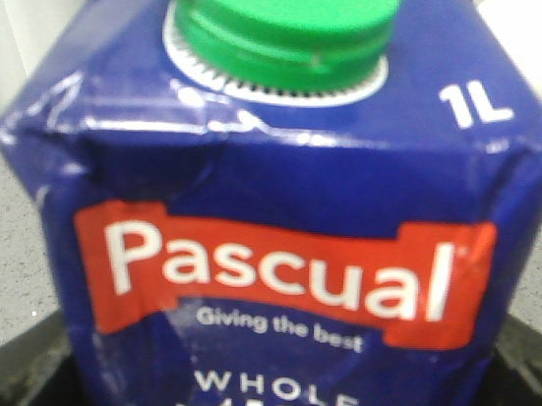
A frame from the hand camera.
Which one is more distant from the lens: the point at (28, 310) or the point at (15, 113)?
the point at (28, 310)

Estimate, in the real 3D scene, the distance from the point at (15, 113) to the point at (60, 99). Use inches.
0.2 inches

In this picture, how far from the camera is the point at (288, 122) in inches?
2.1 inches

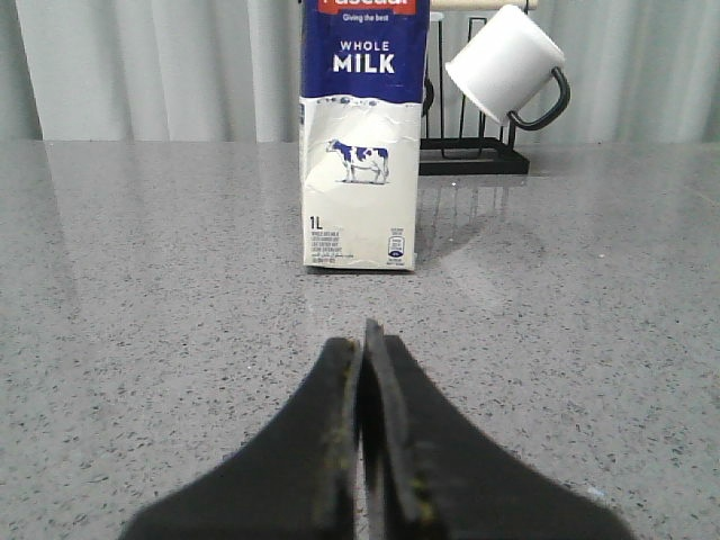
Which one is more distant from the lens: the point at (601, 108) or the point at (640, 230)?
the point at (601, 108)

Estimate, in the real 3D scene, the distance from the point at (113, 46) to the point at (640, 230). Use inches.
25.6 inches

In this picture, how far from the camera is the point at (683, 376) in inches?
10.4 inches

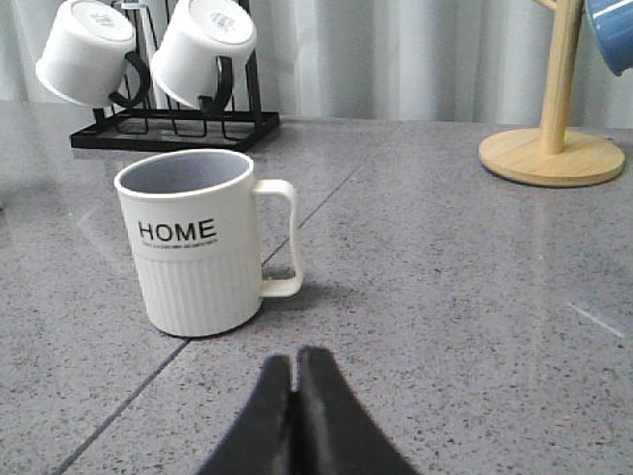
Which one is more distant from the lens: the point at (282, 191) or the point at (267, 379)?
the point at (282, 191)

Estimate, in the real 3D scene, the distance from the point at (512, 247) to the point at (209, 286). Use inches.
9.1 inches

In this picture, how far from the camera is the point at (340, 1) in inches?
29.6 inches

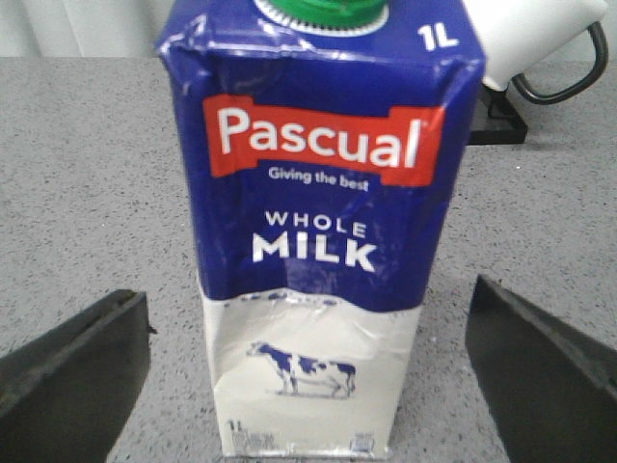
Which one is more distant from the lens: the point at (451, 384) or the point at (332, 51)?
the point at (451, 384)

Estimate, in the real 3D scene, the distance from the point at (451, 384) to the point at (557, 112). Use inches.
12.5 inches

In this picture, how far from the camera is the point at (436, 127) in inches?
4.2 inches

